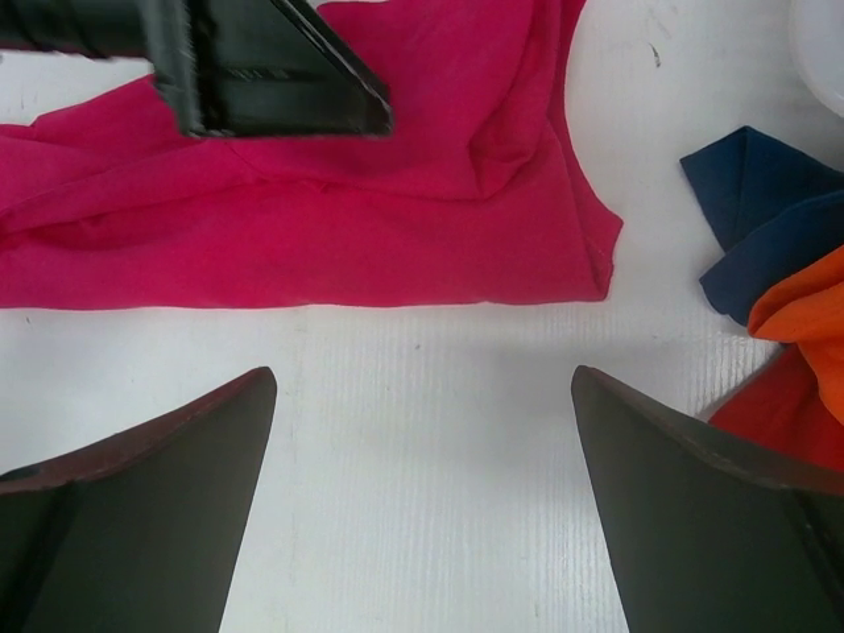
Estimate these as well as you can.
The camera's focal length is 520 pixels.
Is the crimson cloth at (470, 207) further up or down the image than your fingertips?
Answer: The crimson cloth at (470, 207) is further up in the image.
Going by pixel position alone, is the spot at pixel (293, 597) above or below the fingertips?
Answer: The spot at pixel (293, 597) appears below the fingertips in the shot.
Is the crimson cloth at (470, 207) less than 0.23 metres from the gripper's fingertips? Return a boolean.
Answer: true
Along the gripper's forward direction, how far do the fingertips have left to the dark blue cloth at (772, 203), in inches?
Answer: The dark blue cloth at (772, 203): 4.3 inches.
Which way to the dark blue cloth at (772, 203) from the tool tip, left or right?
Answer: Right for the dark blue cloth at (772, 203).
